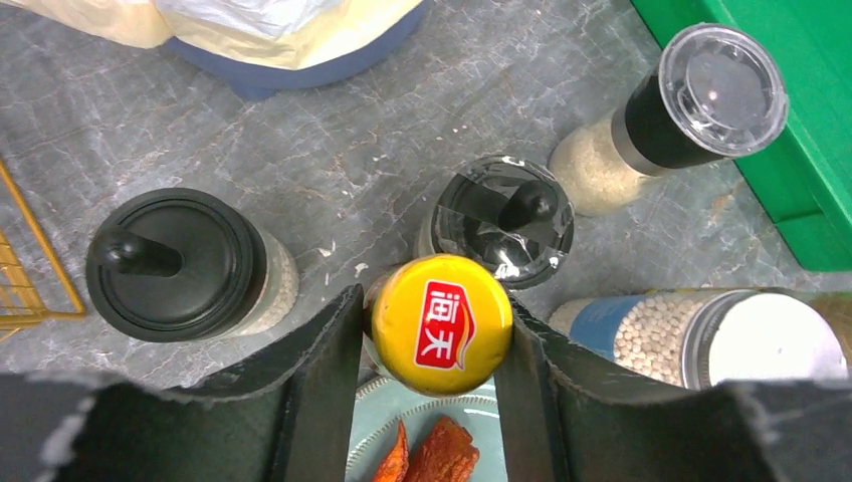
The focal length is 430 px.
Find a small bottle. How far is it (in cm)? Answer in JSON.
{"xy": [702, 114], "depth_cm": 18.4}
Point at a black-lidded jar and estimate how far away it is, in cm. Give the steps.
Location: (193, 275)
Opposite edges: (184, 189), (198, 340)
Apparent span = sqrt((198 - 184)**2 + (340 - 189)**2) = 152 px
Real span ~ 6.0 cm
Distance from the camera = focal length * real span / apparent span = 430 * 6.0 / 152 = 17.0 cm
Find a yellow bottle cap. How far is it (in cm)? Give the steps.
Location: (442, 308)
Opposite edges: (385, 283), (497, 365)
Apparent span = sqrt((497 - 385)**2 + (365 - 283)**2) = 139 px
Real span ~ 3.2 cm
Distance from the camera = focal length * real span / apparent span = 430 * 3.2 / 139 = 9.9 cm
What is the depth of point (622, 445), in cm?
5.1
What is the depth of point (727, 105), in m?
0.186
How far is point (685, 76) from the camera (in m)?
0.187
